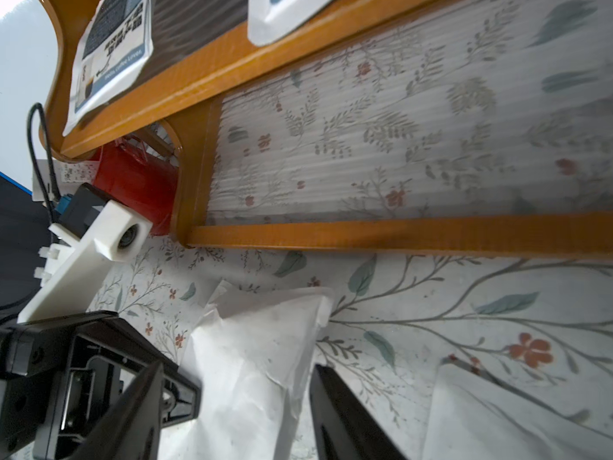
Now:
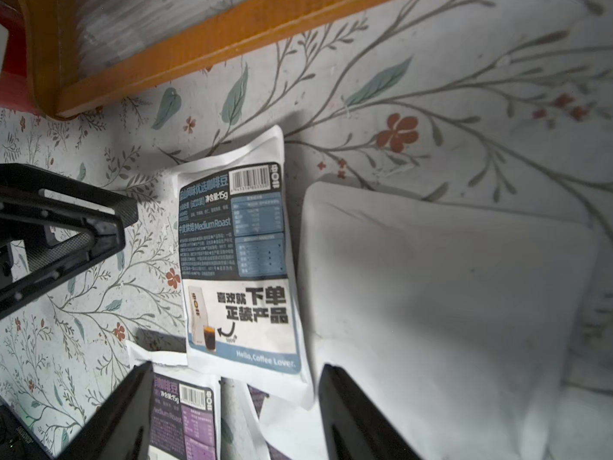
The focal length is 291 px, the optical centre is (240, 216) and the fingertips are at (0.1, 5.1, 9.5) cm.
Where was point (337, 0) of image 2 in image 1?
[480, 249]
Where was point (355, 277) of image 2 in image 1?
out of view
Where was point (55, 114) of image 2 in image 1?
[185, 243]
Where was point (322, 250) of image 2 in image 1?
[458, 431]
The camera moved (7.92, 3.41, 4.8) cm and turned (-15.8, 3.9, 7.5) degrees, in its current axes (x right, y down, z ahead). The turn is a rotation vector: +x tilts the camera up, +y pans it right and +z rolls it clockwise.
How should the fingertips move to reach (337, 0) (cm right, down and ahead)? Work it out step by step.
Match in image 1: (480, 249)
Lens distortion: small, but non-square pixels can throw off triangulation
Estimated depth ≈ 11.3 cm
Right of the camera ≈ 3.8 cm
Down from the camera ≈ -7.9 cm
From the fingertips = (right, down, depth) - fingertips = (3.8, -7.9, 11.3) - (0.1, 5.1, 9.5) = (3.7, -13.0, 1.8) cm
Between the fingers? no
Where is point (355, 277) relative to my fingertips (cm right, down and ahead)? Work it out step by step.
Match in image 1: out of view, so can't triangulate
Estimated depth ≈ 13.7 cm
Right of the camera ≈ 5.5 cm
Down from the camera ≈ 2.7 cm
From the fingertips = (right, down, depth) - fingertips = (5.5, 2.7, 13.7) - (0.1, 5.1, 9.5) = (5.4, -2.4, 4.2) cm
Between the fingers? no
